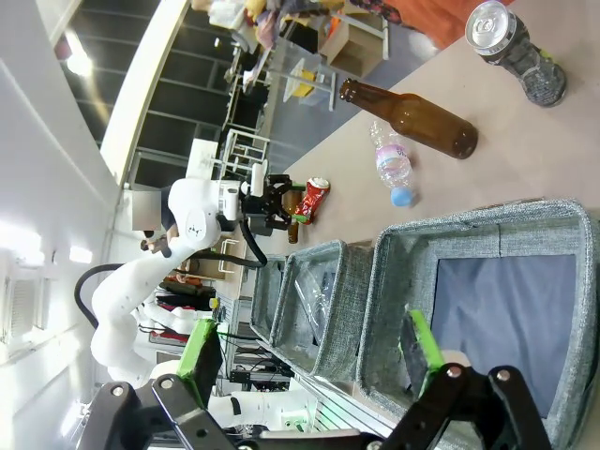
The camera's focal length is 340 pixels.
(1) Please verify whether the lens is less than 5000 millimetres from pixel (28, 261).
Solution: Yes
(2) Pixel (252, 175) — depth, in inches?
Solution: Roughly 29.6 inches
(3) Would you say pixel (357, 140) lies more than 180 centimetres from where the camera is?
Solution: No
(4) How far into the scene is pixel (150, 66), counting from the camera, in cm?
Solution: Roughly 536.3 centimetres
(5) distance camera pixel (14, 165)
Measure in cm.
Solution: Roughly 184.0 centimetres
